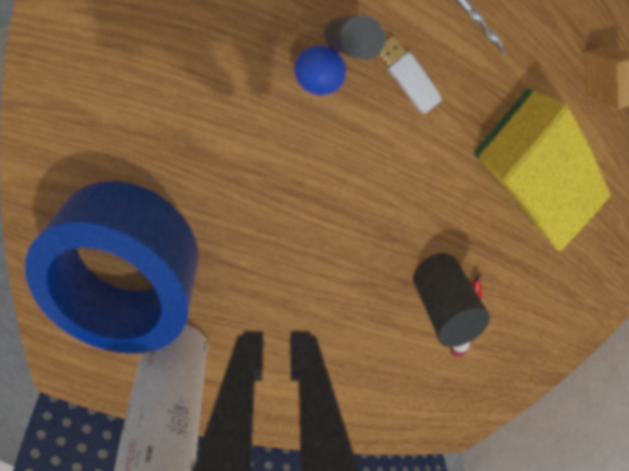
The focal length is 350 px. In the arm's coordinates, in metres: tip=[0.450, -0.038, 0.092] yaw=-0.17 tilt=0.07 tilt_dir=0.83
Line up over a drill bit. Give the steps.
Drill bit: at (466, 7)
Where the gripper would land: (270, 179)
Offset right in the image: about 0.103 m
Offset up in the image: about 0.111 m
Image right, in the arm's axes = (cos(yaw), sin(yaw)) = (cos(-0.17), sin(-0.17)) = (0.986, -0.169)
Image up, in the arm's axes = (-sin(yaw), cos(yaw)) = (0.169, 0.986)
Move = offset right * image right + offset up * image up = 0.103 * (0.986, -0.169) + 0.111 * (0.169, 0.986) = (0.120, 0.092) m
Target = tip + move = (0.450, -0.038) + (0.120, 0.092) = (0.570, 0.054) m
Length of the move = sqrt(0.120^2 + 0.092^2) = 0.151 m
Lined up before the move (within 0.02 m)? 0.151 >= 0.02, so no
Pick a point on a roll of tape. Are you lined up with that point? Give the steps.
Roll of tape: at (130, 236)
Where the gripper would land: (270, 179)
Offset right in the image: about -0.071 m
Offset up in the image: about -0.005 m
Image right, in the arm's axes = (cos(yaw), sin(yaw)) = (cos(-0.17), sin(-0.17)) = (0.986, -0.169)
Image up, in the arm's axes = (-sin(yaw), cos(yaw)) = (0.169, 0.986)
Move = offset right * image right + offset up * image up = -0.071 * (0.986, -0.169) + (-0.005) * (0.169, 0.986) = (-0.071, 0.007) m
Target = tip + move = (0.450, -0.038) + (-0.071, 0.007) = (0.379, -0.031) m
Length of the move = sqrt((-0.071)^2 + 0.007^2) = 0.071 m
Lined up (within 0.02 m)? 0.071 >= 0.02, so no
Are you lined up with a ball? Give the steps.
Ball: at (320, 69)
Where the gripper would land: (270, 179)
Offset right in the image: about 0.022 m
Offset up in the image: about 0.068 m
Image right, in the arm's axes = (cos(yaw), sin(yaw)) = (cos(-0.17), sin(-0.17)) = (0.986, -0.169)
Image up, in the arm's axes = (-sin(yaw), cos(yaw)) = (0.169, 0.986)
Move = offset right * image right + offset up * image up = 0.022 * (0.986, -0.169) + 0.068 * (0.169, 0.986) = (0.033, 0.063) m
Target = tip + move = (0.450, -0.038) + (0.033, 0.063) = (0.483, 0.025) m
Length of the move = sqrt(0.033^2 + 0.063^2) = 0.071 m
Lined up (within 0.02 m)? 0.071 >= 0.02, so no
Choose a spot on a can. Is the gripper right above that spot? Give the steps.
Can: at (163, 419)
Where the gripper would land: (270, 179)
Offset right in the image: about -0.071 m
Offset up in the image: about -0.118 m
Image right, in the arm's axes = (cos(yaw), sin(yaw)) = (cos(-0.17), sin(-0.17)) = (0.986, -0.169)
Image up, in the arm's axes = (-sin(yaw), cos(yaw)) = (0.169, 0.986)
Move = offset right * image right + offset up * image up = -0.071 * (0.986, -0.169) + (-0.118) * (0.169, 0.986) = (-0.090, -0.104) m
Target = tip + move = (0.450, -0.038) + (-0.090, -0.104) = (0.360, -0.142) m
Length of the move = sqrt((-0.090)^2 + (-0.104)^2) = 0.138 m
Lined up (within 0.02 m)? 0.138 >= 0.02, so no
